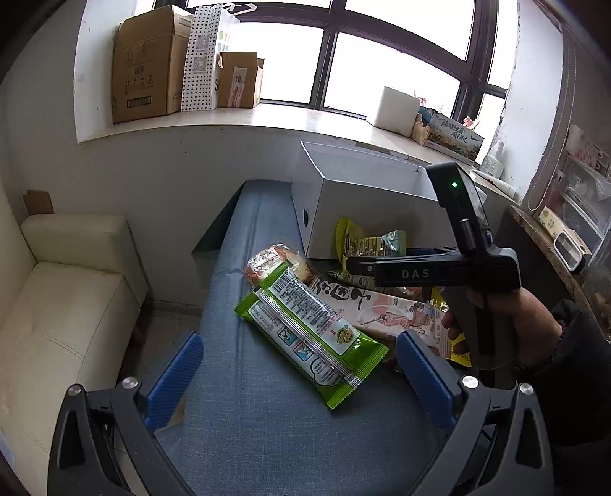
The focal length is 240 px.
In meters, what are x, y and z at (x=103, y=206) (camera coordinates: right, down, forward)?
(-0.614, -0.181, 0.517)

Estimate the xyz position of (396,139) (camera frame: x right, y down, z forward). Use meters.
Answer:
(0.312, -0.413, 0.650)

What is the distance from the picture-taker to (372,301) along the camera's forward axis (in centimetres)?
25.8

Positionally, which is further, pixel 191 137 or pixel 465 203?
pixel 191 137

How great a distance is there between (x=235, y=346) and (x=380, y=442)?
182mm

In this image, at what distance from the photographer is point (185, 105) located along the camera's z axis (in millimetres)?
565

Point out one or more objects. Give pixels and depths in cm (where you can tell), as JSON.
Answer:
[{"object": "round cracker packet", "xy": [274, 263]}, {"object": "pink-and-white packet", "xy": [382, 309], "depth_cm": 25.0}, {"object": "cream sofa", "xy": [65, 305]}, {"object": "green packet", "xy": [309, 335], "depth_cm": 22.2}, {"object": "dotted bag", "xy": [202, 57]}, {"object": "blue-covered table", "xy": [267, 430], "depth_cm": 17.2}]

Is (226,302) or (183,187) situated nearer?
(226,302)

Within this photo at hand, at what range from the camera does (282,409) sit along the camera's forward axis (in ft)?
0.63

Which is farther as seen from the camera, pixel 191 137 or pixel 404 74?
pixel 404 74

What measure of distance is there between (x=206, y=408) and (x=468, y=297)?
0.811ft

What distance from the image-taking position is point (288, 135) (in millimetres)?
455

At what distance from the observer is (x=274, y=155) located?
48.6 centimetres

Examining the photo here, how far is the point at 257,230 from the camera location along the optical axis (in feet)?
1.24

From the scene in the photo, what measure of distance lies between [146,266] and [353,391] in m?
0.79

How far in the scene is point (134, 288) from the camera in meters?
0.65

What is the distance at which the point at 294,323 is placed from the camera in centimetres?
22.9

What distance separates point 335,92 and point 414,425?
44.79 inches
